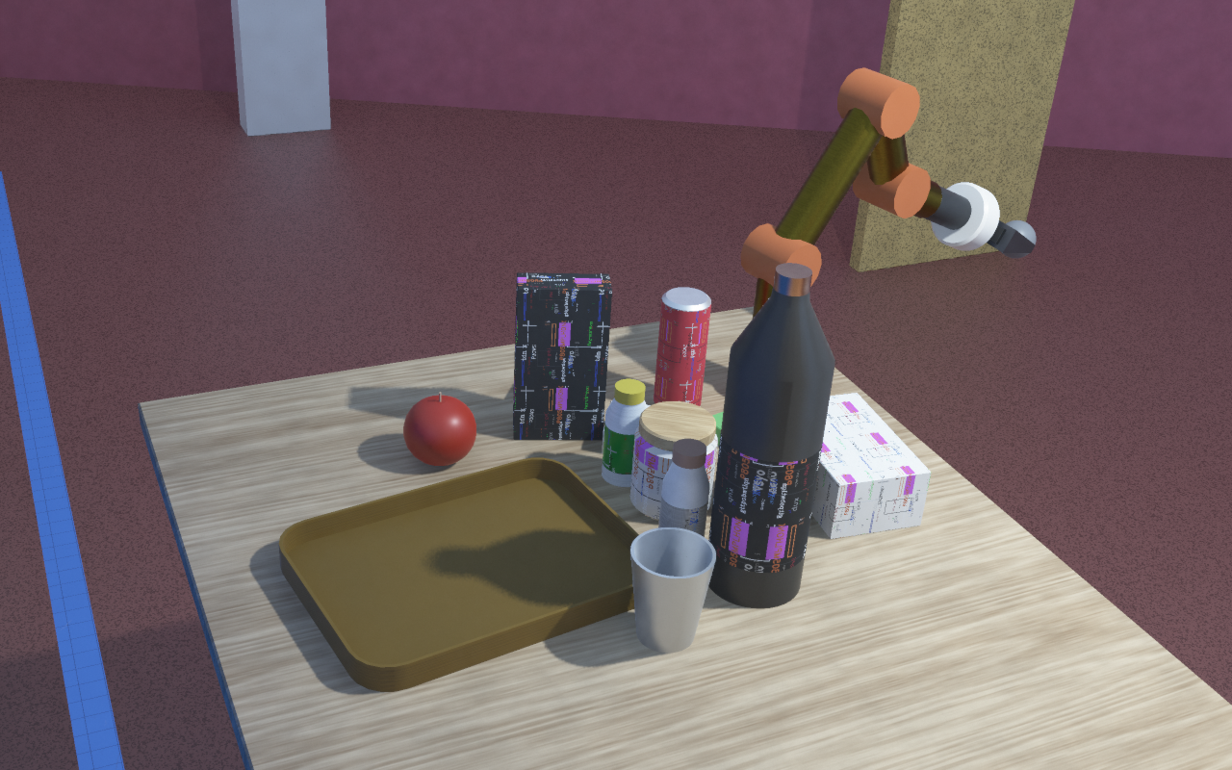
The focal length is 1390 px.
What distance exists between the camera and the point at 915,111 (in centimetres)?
148.4

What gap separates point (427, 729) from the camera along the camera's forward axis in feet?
3.553

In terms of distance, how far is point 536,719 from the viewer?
43.28 inches

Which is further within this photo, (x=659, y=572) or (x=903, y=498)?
(x=903, y=498)

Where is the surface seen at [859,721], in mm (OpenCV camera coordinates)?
(196, 271, 1120)

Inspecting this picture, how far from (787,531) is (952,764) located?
0.773ft

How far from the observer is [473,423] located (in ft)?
4.569

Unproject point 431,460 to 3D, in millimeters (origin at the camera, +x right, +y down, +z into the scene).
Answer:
(-183, 75, 1382)

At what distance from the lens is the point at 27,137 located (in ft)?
13.995

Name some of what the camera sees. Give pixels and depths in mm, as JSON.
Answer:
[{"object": "bottle", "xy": [622, 431], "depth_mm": 1364}]

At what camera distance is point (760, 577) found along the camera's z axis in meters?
1.221

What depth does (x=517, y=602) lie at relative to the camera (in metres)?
1.221

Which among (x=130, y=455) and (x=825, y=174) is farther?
(x=130, y=455)

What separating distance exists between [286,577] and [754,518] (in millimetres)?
417

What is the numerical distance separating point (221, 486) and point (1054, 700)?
792 mm

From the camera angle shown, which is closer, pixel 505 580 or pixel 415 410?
pixel 505 580

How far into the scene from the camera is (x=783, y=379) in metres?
1.124

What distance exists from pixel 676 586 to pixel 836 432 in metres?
0.330
